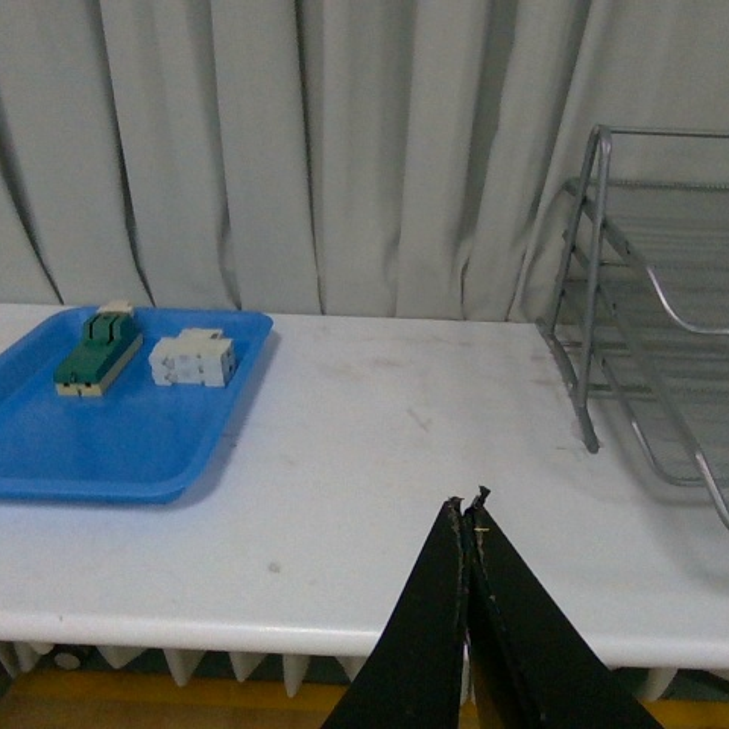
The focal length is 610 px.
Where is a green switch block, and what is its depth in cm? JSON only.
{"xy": [97, 350], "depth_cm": 63.2}
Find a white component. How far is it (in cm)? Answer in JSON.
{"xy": [190, 360], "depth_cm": 62.0}
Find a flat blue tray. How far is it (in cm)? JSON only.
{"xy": [5, 441], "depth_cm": 54.4}
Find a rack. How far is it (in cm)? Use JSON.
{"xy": [597, 290], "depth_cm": 58.3}
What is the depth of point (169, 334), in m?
0.719
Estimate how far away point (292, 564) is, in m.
0.430
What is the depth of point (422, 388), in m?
0.649
